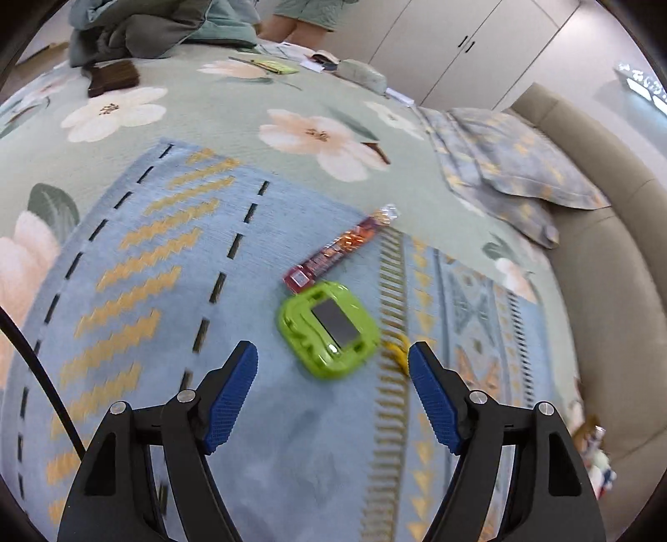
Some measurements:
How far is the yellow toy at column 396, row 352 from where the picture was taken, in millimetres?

210 millimetres.

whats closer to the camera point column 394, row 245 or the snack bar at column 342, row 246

Pretty sure it's the snack bar at column 342, row 246.

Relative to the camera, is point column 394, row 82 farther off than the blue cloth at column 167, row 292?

Yep.

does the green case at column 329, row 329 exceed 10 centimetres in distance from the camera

Yep.

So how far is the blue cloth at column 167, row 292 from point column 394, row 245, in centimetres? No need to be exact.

It's about 23 centimetres.

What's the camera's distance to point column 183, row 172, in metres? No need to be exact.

Estimated at 0.21 metres.

